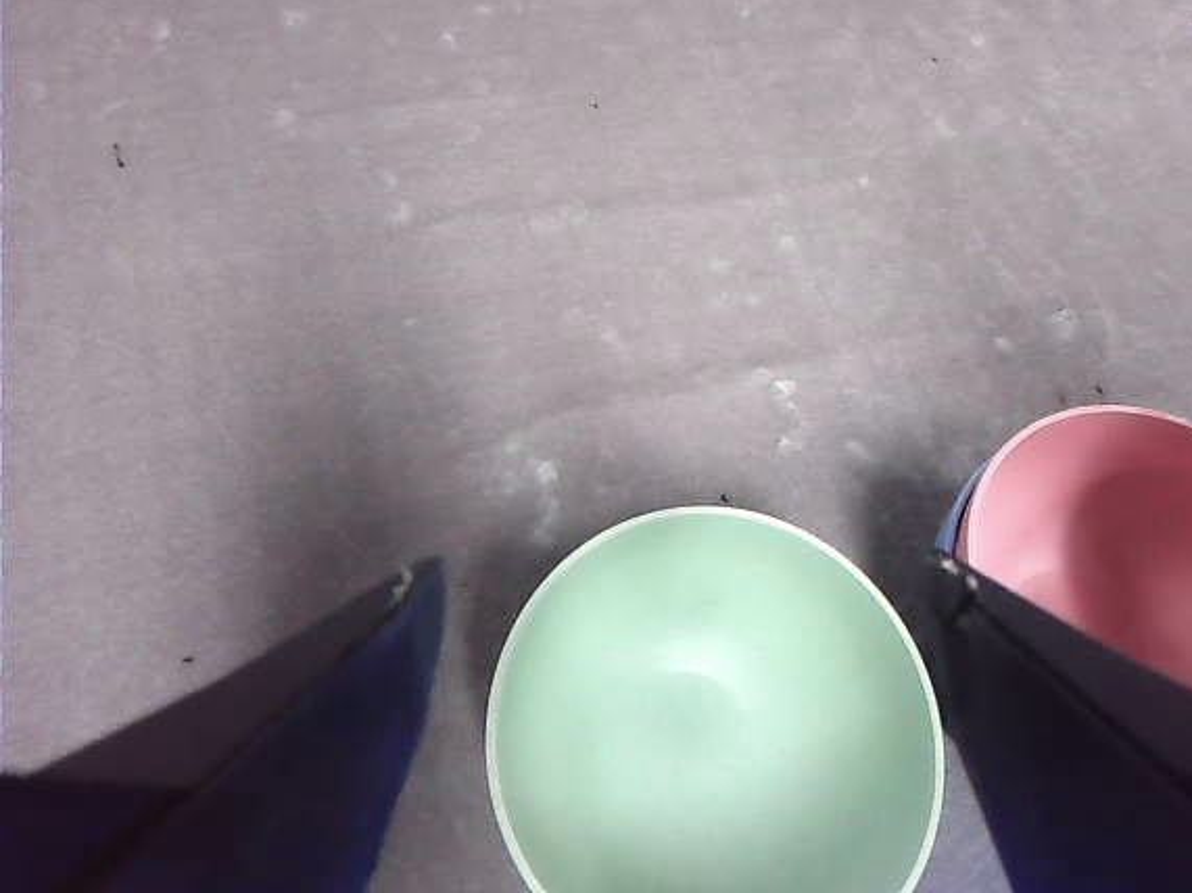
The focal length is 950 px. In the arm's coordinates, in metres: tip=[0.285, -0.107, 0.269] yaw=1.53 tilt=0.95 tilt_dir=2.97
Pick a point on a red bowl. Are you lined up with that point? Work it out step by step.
Red bowl: pixel (1138, 547)
Spot straight below the gripper: (570, 834)
Gap right in the image ≈ 0.231 m
Gap up in the image ≈ 0.112 m
Image right, in the arm's axes = (cos(yaw), sin(yaw)) = (cos(1.53), sin(1.53)) = (0.041, 0.999)
Image up, in the arm's axes = (-sin(yaw), cos(yaw)) = (-0.999, 0.041)
Move = gap right * image right + gap up * image up = 0.231 * (0.041, 0.999) + 0.112 * (-0.999, 0.041) = (-0.102, 0.235) m
New position = tip + move = (0.285, -0.107) + (-0.102, 0.235) = (0.183, 0.128) m
Length of the move = sqrt((-0.102)^2 + 0.235^2) = 0.256 m
Lined up (within 0.02 m)? 0.256 >= 0.02, so no
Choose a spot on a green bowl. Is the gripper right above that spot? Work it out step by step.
Green bowl: pixel (708, 704)
Spot straight below the gripper: (570, 834)
Gap right in the image ≈ 0.055 m
Gap up in the image ≈ 0.053 m
Image right, in the arm's axes = (cos(yaw), sin(yaw)) = (cos(1.53), sin(1.53)) = (0.041, 0.999)
Image up, in the arm's axes = (-sin(yaw), cos(yaw)) = (-0.999, 0.041)
Move = gap right * image right + gap up * image up = 0.055 * (0.041, 0.999) + 0.053 * (-0.999, 0.041) = (-0.051, 0.057) m
New position = tip + move = (0.285, -0.107) + (-0.051, 0.057) = (0.234, -0.050) m
Length of the move = sqrt((-0.051)^2 + 0.057^2) = 0.076 m
Lined up (within 0.02 m)? 0.076 >= 0.02, so no
